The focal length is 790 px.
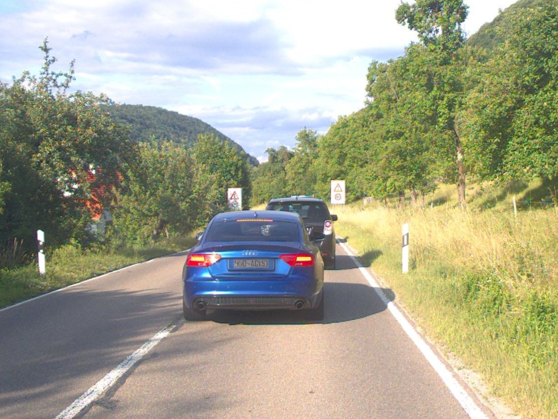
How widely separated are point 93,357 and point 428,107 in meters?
23.1

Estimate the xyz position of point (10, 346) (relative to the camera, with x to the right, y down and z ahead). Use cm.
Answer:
(-295, 144, 896)

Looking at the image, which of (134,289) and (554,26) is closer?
(134,289)

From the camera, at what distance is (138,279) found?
1672 cm

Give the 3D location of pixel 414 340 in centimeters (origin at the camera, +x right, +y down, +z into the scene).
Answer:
(152, 140, 878)

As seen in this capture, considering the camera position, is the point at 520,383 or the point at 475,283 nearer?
the point at 520,383

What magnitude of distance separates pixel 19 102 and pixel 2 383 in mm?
23511

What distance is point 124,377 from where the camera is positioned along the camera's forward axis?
695cm

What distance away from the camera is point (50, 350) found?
8.59m

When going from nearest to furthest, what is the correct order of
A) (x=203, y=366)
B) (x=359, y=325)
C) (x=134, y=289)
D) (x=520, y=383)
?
(x=520, y=383) → (x=203, y=366) → (x=359, y=325) → (x=134, y=289)

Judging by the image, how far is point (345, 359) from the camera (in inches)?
303

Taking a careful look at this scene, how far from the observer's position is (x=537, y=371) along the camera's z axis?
6.73m

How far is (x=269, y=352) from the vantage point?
813 cm

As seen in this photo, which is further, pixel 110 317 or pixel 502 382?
pixel 110 317

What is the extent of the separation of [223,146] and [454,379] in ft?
244

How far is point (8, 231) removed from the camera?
2060 cm

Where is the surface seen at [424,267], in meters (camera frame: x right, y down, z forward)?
(2.91, 1.11, 15.62)

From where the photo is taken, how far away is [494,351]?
761 centimetres

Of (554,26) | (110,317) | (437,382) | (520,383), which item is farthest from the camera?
(554,26)

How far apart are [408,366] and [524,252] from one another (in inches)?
267

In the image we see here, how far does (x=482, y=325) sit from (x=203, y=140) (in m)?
71.5

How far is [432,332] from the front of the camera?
930cm

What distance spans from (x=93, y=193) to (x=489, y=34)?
15.4 m
